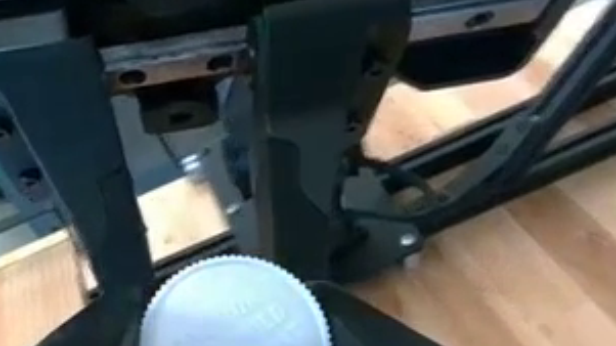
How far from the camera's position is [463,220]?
1.763ft

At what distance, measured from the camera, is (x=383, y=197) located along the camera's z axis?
53.4cm

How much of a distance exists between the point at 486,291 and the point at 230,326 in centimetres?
42.2

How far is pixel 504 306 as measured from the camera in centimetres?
47.7

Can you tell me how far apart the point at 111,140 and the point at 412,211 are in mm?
404

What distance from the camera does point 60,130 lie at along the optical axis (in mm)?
136

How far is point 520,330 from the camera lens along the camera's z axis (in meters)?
0.46

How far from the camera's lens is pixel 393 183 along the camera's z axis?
0.56 meters

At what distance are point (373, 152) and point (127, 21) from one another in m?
0.47

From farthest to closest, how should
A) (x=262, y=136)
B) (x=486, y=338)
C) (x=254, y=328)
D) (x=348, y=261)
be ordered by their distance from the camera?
(x=348, y=261), (x=486, y=338), (x=262, y=136), (x=254, y=328)

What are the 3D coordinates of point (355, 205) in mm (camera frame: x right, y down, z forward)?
(33, 25, 524)

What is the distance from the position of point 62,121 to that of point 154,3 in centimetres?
3.2

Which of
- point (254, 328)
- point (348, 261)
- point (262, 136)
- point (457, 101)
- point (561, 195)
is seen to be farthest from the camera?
point (457, 101)

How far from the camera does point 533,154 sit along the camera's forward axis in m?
0.52

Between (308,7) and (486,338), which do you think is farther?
(486,338)

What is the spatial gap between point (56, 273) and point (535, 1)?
30.3cm

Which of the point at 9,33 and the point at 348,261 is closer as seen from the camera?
the point at 9,33

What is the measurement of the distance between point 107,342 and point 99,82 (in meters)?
0.07

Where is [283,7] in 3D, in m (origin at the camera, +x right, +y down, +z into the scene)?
(-0.006, -0.035, 0.142)

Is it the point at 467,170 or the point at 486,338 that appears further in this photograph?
the point at 467,170

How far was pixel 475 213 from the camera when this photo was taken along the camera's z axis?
0.54 meters

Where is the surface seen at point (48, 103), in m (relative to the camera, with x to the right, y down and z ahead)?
(-0.054, -0.015, 0.133)

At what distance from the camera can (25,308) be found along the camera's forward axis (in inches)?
14.06
